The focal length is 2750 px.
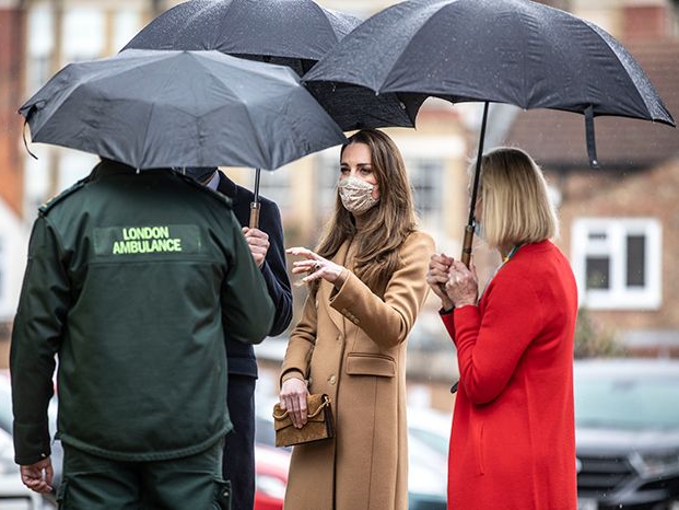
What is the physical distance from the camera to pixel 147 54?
8.71m

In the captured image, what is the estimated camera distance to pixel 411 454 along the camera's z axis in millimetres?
19047

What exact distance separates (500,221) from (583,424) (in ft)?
50.7

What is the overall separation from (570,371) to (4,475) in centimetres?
725

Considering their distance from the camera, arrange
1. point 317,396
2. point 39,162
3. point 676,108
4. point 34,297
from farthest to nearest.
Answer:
point 39,162, point 676,108, point 317,396, point 34,297

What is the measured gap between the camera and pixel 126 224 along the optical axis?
806 cm

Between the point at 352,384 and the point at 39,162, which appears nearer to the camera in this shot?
the point at 352,384

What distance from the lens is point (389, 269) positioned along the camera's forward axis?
32.7 feet

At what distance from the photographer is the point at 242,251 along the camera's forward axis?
8.30 metres

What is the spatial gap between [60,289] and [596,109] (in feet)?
6.90

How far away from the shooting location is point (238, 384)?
1022 centimetres

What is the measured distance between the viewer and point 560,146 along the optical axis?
4872 centimetres

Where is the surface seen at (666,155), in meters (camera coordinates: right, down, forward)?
(5.79, -1.75, 48.62)

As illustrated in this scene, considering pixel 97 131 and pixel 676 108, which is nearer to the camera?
pixel 97 131

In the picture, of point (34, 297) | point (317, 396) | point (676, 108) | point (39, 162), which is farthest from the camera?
point (39, 162)

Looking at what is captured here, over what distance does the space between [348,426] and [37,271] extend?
6.98 ft

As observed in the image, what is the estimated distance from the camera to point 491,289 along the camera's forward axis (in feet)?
29.2

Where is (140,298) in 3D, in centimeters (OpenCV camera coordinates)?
(-58, 13, 797)

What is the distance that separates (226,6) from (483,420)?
316cm

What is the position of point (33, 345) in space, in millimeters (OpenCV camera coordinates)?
(-895, 264, 8032)

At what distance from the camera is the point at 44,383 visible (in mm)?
8196

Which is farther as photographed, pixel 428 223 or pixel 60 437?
pixel 428 223

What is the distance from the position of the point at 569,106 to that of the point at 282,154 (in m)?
1.13
